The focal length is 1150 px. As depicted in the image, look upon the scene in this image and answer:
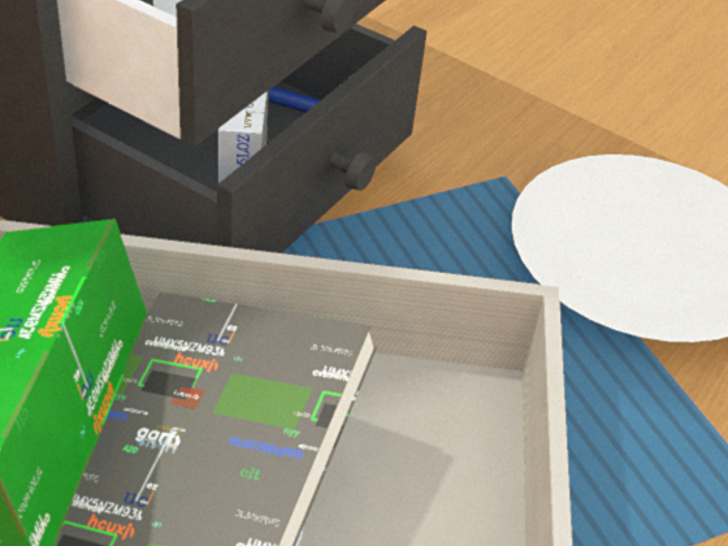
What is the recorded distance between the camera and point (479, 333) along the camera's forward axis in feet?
2.458

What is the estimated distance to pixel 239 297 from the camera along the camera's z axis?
74.4cm

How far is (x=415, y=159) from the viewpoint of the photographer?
3.042 feet

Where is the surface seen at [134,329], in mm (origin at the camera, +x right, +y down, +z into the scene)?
(-136, 34, 674)

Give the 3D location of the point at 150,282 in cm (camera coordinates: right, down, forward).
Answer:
(-13.9, 0.6, 74.2)

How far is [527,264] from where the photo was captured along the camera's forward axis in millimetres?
825

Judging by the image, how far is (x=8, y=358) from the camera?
0.559 metres

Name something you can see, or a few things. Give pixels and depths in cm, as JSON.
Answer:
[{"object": "plate", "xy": [650, 247], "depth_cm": 86.8}, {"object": "book", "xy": [203, 464], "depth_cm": 61.7}, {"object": "box", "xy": [8, 404], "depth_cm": 52.6}]

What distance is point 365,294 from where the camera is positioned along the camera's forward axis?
0.733m

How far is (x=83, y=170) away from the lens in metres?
0.789

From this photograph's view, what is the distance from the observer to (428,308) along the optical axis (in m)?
0.737
